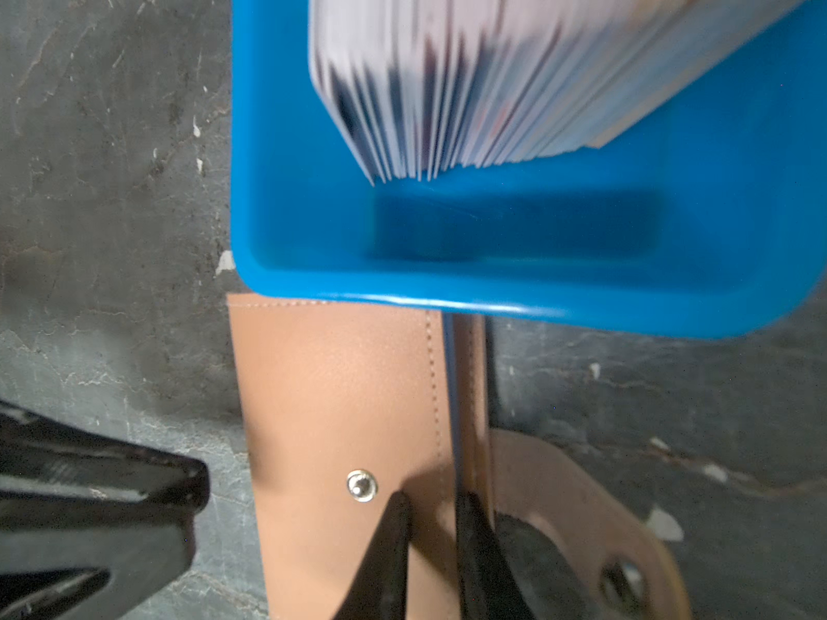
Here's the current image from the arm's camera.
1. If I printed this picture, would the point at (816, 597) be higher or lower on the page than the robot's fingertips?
lower
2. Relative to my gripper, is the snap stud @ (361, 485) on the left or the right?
left
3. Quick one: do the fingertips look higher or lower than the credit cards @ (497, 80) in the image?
lower
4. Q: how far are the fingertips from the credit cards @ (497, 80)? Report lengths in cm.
9.4 cm
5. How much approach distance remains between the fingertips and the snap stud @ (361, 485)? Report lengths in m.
0.005 m
